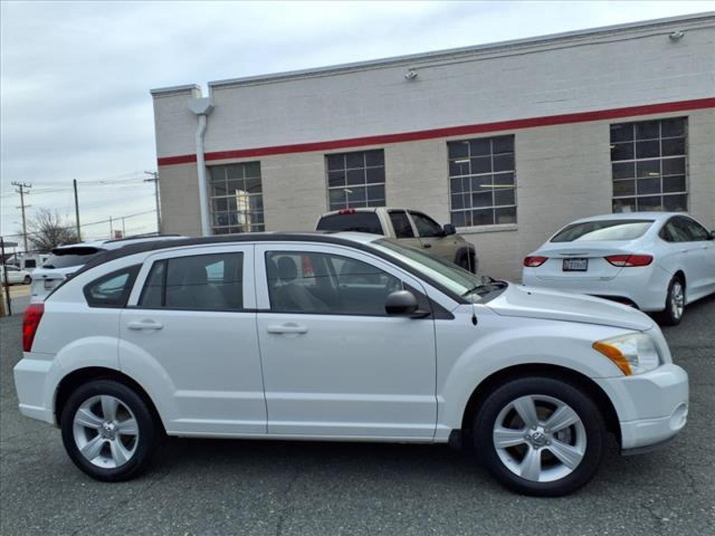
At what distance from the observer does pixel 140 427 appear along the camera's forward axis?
12.5ft

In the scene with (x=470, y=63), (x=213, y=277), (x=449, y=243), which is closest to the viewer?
(x=213, y=277)

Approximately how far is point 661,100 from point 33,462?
12.0m

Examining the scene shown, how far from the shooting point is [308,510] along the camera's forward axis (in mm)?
3354

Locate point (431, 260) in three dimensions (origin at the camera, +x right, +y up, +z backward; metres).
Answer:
(0.55, 0.06, -4.25)

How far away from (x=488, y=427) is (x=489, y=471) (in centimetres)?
31

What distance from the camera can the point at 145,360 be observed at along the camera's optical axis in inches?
149

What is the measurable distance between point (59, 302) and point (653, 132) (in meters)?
11.5

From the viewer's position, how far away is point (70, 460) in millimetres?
4453

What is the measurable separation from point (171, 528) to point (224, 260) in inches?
65.4

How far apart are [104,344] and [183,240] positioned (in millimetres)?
871

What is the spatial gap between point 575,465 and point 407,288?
1398mm

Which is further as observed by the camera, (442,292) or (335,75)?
(335,75)

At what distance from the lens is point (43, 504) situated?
3703 mm

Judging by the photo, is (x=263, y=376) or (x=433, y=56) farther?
(x=433, y=56)

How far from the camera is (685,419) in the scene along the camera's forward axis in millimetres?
3416

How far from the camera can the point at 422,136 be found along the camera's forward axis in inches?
500

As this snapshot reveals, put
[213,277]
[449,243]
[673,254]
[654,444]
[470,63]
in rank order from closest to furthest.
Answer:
[654,444] → [213,277] → [673,254] → [449,243] → [470,63]

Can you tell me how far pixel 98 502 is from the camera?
12.0 feet

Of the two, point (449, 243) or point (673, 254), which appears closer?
point (673, 254)

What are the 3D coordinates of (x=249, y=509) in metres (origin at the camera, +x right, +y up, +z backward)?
(-0.65, -1.44, -3.41)

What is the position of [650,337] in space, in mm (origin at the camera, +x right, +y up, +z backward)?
(1729, -409, -3383)

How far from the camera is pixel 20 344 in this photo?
941 centimetres
